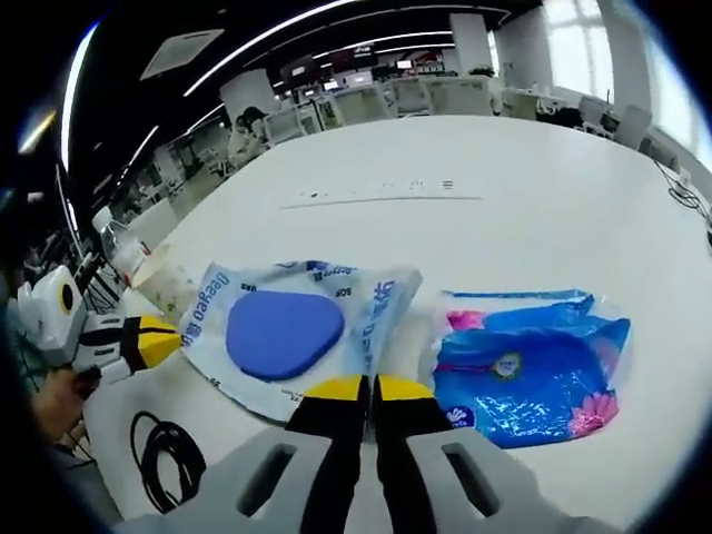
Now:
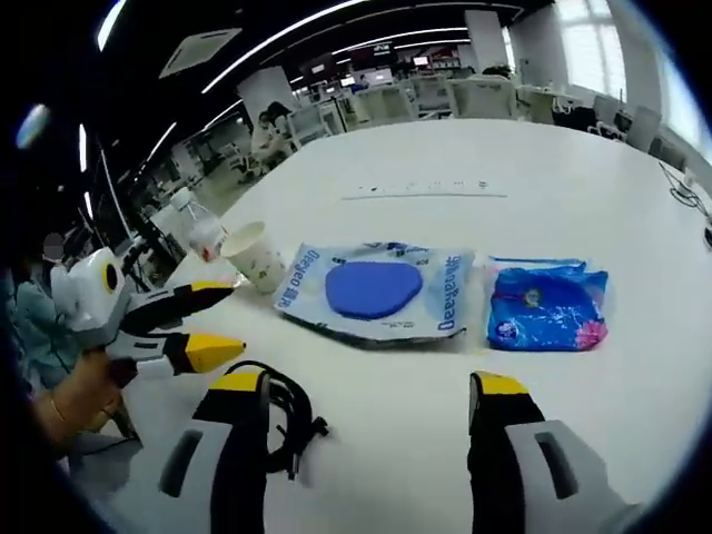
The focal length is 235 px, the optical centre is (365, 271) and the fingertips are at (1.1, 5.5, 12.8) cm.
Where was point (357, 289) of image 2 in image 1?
[261, 333]
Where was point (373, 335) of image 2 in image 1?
[269, 411]
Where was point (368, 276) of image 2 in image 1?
[276, 312]
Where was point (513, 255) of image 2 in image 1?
[482, 285]
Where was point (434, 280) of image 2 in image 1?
[357, 323]
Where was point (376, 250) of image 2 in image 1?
[291, 273]
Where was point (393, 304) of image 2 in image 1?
[301, 359]
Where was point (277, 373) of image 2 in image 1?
[172, 423]
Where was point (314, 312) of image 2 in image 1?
[212, 358]
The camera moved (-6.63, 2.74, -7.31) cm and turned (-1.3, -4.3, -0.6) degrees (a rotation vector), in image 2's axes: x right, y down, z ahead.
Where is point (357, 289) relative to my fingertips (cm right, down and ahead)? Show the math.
Match in image 1: (261, 333)
Lens distortion: too large to triangulate
Estimated depth ≈ 25.0 cm
Right of the camera = (x - centre x) · depth / focal length = (357 - 365) · 25.0 / 235 = -0.9 cm
Down from the camera = (y - centre y) · depth / focal length = (289 - 271) · 25.0 / 235 = 1.9 cm
Offset = (right, down, depth) - fingertips = (-0.9, 1.9, 25.0) - (1.1, 5.5, 12.8) = (-2.0, -3.6, 12.2) cm
Would closing now pinch that exact spot? no
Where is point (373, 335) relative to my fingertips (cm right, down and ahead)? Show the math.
Match in image 1: (269, 411)
Lens distortion: too large to triangulate
Estimated depth ≈ 20.4 cm
Right of the camera ≈ 0.6 cm
Down from the camera ≈ 5.7 cm
Offset = (right, down, depth) - fingertips = (0.6, 5.7, 20.4) - (1.1, 5.5, 12.8) = (-0.5, 0.2, 7.6) cm
Would closing now pinch that exact spot? no
